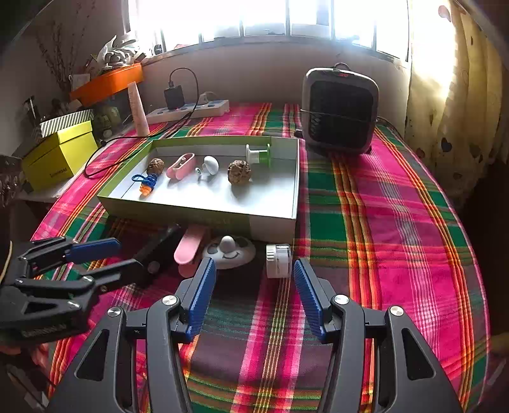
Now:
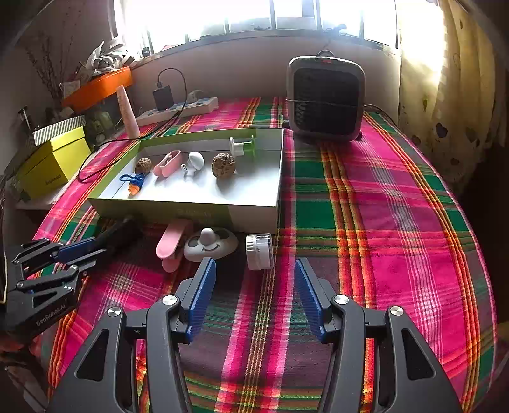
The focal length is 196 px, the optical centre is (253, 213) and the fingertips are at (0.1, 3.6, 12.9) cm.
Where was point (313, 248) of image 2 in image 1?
[326, 258]
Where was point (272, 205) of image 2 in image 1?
[292, 217]
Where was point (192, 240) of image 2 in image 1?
[211, 247]
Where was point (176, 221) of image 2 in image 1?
[193, 227]
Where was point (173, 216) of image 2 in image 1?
[189, 222]
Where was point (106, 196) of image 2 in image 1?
[116, 195]
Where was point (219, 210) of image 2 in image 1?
[238, 219]
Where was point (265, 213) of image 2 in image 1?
[284, 224]
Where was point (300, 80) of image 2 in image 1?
[317, 92]
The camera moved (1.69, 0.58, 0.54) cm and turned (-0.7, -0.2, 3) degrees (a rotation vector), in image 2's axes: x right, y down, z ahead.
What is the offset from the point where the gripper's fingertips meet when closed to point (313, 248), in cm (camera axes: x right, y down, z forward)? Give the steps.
In image 1: (326, 258)
Lens distortion: too large to triangulate
Estimated depth ≈ 15.7 cm
Right of the camera ≈ 5.0 cm
Down from the camera ≈ 2.9 cm
Offset = (right, down, depth) - fingertips = (5.0, 2.9, 15.7) - (0.1, 3.6, 12.9) = (4.9, -0.7, 2.8) cm
Between the fingers? no
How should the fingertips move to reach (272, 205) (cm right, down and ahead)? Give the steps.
In image 1: (292, 217)
Lens distortion: small
Without the rotation = (292, 217) rotated by (0.7, 0.2, -3) degrees = (293, 213)
Disparity in x = 293 - 272 = 21 px
Pixels from centre = 293 - 253 = 40 px
Depth = (focal length * move right - pixels from centre * move ahead) / disparity = (196 * 1.69 - 40 * 0.54) / 21 = (331.24 - 21.6) / 21 = 309.64 / 21 = 14.7 cm
Right of the camera = (x - centre x) * depth / focal length = (272 - 253) * 14.7 / 196 = 1.4 cm
Down from the camera = (y - centre y) * depth / focal length = (205 - 213) * 14.7 / 196 = -0.6 cm
Offset = (right, down, depth) - fingertips = (1.4, -0.6, 14.7) - (0.1, 3.6, 12.9) = (1.3, -4.2, 1.8) cm
Between the fingers? no
